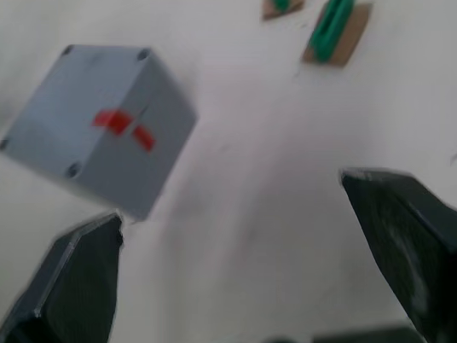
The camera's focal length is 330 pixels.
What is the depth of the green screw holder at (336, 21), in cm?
17.2
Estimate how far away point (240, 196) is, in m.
0.17
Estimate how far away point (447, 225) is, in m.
0.06
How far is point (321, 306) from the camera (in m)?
0.13
